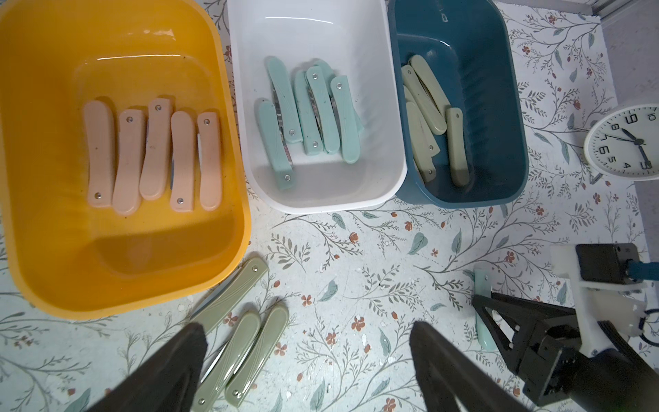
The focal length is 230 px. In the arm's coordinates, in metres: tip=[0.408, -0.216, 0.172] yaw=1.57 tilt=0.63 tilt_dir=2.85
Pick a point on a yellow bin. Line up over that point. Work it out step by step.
Yellow bin: at (43, 179)
Spot straight below the gripper: (283, 273)
Offset right in the picture ≈ -0.204 m
Offset up in the picture ≈ 0.084 m
Picture right, in the arm's axes = (cos(yaw), sin(yaw)) = (cos(1.57), sin(1.57)) = (0.001, 1.000)
Picture up, in the arm's axes = (-sin(yaw), cos(yaw)) = (-1.000, 0.001)
Move = offset right * picture right + offset up * picture up = -0.204 * (0.001, 1.000) + 0.084 * (-1.000, 0.001) = (-0.084, -0.204) m
Goal = tip + move = (0.408, -0.216) + (-0.084, -0.204) = (0.324, -0.420) m
Length of the move = sqrt((-0.084)^2 + (-0.204)^2) = 0.221 m
Lined up already (within 0.02 m)? 0.221 >= 0.02, so no
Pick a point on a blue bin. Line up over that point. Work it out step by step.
Blue bin: at (500, 107)
Spot straight below the gripper: (283, 273)
Offset right in the picture ≈ 0.263 m
Offset up in the picture ≈ 0.185 m
Picture right, in the arm's axes = (cos(yaw), sin(yaw)) = (cos(1.57), sin(1.57)) = (0.001, 1.000)
Picture up, in the arm's axes = (-sin(yaw), cos(yaw)) = (-1.000, 0.001)
Move = offset right * picture right + offset up * picture up = 0.263 * (0.001, 1.000) + 0.185 * (-1.000, 0.001) = (-0.185, 0.263) m
Goal = tip + move = (0.408, -0.216) + (-0.185, 0.263) = (0.223, 0.047) m
Length of the move = sqrt((-0.185)^2 + 0.263^2) = 0.322 m
Lined up already (within 0.02 m)? 0.322 >= 0.02, so no
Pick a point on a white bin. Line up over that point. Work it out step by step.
White bin: at (321, 28)
Spot straight below the gripper: (283, 273)
Offset right in the picture ≈ 0.043 m
Offset up in the picture ≈ 0.274 m
Picture right, in the arm's axes = (cos(yaw), sin(yaw)) = (cos(1.57), sin(1.57)) = (0.001, 1.000)
Picture up, in the arm's axes = (-sin(yaw), cos(yaw)) = (-1.000, 0.001)
Move = offset right * picture right + offset up * picture up = 0.043 * (0.001, 1.000) + 0.274 * (-1.000, 0.001) = (-0.274, 0.043) m
Goal = tip + move = (0.408, -0.216) + (-0.274, 0.043) = (0.134, -0.173) m
Length of the move = sqrt((-0.274)^2 + 0.043^2) = 0.277 m
Lined up already (within 0.02 m)? 0.277 >= 0.02, so no
